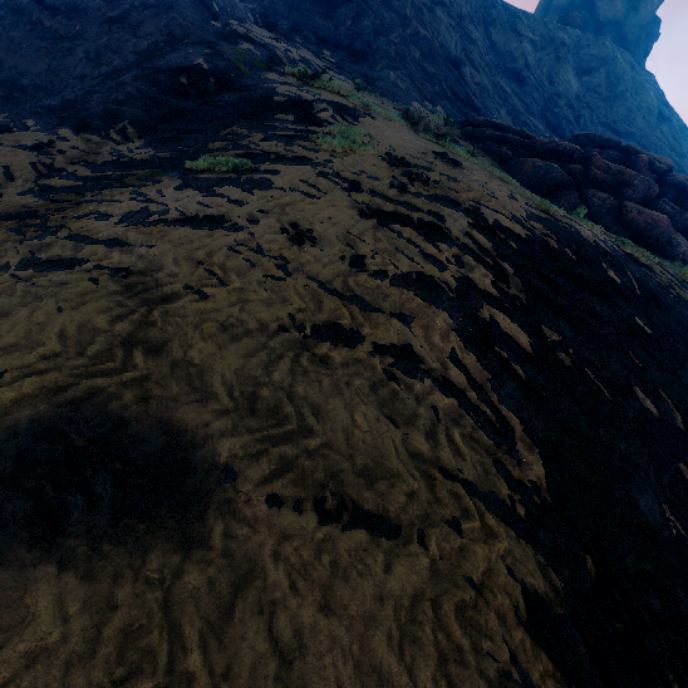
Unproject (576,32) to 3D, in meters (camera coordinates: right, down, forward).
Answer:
(27.19, -36.47, 45.69)

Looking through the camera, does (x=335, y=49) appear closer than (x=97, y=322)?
No

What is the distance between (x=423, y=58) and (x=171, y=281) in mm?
27458

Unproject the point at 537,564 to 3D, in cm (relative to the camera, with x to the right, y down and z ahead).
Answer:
(139, 157, 287)

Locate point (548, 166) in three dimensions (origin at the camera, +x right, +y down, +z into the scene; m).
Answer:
(7.86, -6.86, 15.19)

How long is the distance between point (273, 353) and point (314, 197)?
381 cm

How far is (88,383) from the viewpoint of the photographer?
9.20ft

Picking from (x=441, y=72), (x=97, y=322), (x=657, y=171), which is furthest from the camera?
(x=441, y=72)

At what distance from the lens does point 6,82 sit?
15437 mm

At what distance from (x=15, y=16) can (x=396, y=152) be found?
59.3ft

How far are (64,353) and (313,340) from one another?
1919 mm

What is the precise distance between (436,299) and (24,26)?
21.3m

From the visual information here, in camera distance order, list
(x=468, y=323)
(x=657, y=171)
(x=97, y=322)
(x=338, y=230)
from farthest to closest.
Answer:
(x=657, y=171) → (x=338, y=230) → (x=468, y=323) → (x=97, y=322)

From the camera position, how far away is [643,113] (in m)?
48.7

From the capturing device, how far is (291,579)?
2100mm

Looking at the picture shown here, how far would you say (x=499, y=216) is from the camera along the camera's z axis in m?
7.66

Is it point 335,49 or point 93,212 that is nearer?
point 93,212

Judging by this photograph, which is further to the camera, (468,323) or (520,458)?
(468,323)

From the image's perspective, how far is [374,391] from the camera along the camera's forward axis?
11.1 ft

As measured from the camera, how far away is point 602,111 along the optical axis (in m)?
45.6

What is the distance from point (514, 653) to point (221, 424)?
214cm

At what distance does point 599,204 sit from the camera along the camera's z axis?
15480mm

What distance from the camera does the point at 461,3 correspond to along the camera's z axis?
3041 centimetres
